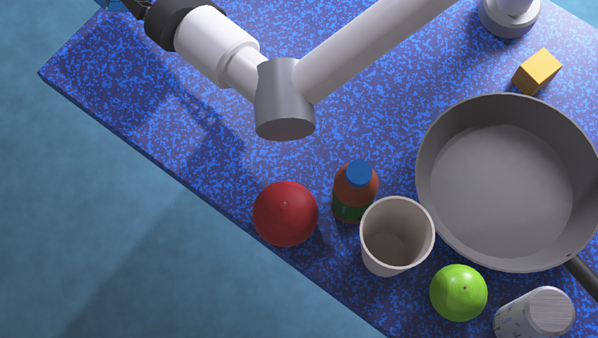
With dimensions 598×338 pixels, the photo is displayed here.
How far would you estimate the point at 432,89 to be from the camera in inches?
37.95

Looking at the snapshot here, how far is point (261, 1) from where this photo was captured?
1010 millimetres

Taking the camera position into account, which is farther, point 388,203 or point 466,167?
point 466,167

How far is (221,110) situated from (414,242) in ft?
1.03

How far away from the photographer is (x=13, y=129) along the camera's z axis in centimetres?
162.1

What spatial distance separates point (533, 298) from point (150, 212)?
1006 mm

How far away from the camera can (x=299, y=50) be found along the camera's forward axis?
0.98 m

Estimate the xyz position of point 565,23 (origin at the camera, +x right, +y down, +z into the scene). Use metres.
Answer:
(0.383, -0.209, 1.001)

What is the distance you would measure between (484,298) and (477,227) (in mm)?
110

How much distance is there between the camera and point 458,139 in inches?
36.81

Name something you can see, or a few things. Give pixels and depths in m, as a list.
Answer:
- block [536, 72]: 0.925 m
- bottle [353, 191]: 0.803 m

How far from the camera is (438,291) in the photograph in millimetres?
819

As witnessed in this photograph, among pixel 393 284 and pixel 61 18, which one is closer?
pixel 393 284

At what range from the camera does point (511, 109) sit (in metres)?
0.93

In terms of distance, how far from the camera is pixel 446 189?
911 millimetres

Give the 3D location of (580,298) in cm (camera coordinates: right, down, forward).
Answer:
(35.0, 16.2, 86.8)

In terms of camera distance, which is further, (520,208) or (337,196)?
(520,208)

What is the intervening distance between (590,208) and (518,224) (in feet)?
0.29
